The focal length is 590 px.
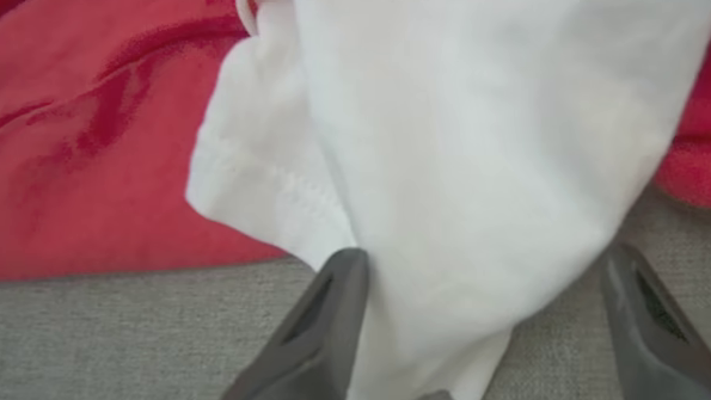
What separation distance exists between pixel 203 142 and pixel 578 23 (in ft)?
0.31

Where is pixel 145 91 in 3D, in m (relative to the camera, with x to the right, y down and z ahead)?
(-0.056, -0.030, 0.183)

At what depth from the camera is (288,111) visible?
149 millimetres

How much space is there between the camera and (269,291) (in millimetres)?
161

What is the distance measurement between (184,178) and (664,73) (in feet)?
0.41

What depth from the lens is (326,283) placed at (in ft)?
0.34

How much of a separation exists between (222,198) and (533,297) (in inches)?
3.20

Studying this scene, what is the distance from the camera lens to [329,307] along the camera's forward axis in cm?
9.6

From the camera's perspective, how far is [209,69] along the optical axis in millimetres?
177

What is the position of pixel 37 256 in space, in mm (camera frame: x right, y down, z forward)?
(-89, 17, 192)

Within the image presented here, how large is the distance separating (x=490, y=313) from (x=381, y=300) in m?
0.02

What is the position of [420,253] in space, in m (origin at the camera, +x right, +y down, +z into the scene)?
(0.013, 0.010, 0.116)

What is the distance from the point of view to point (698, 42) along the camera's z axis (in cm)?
9.0

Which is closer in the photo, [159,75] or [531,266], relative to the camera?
[531,266]

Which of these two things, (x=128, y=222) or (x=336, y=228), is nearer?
(x=336, y=228)

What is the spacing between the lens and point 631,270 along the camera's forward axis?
9.1 cm

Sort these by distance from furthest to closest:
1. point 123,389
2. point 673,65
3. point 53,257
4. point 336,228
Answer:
point 53,257
point 123,389
point 336,228
point 673,65

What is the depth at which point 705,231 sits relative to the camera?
11.3cm

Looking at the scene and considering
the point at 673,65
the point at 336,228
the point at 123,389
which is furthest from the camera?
the point at 123,389

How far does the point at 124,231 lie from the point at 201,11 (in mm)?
64

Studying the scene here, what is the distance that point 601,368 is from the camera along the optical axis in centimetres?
11.0

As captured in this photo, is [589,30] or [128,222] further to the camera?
[128,222]
